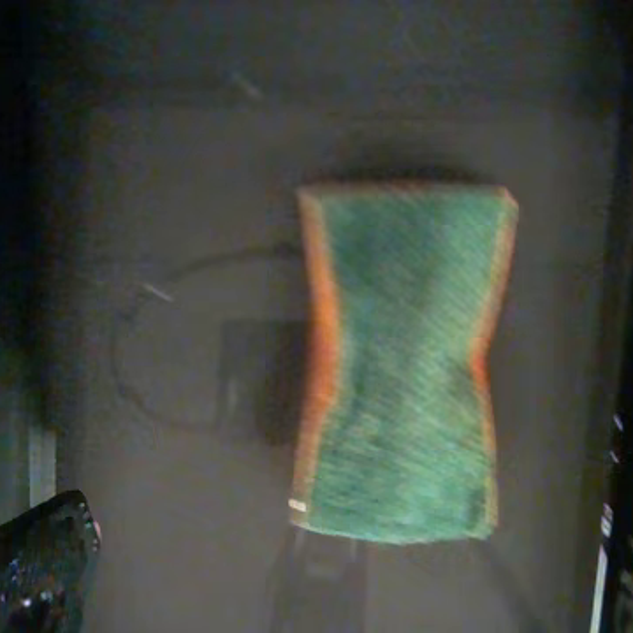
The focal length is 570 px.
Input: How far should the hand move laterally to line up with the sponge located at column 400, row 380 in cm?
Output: right by 0.6
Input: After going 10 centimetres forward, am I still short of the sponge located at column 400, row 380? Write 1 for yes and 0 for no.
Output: 0
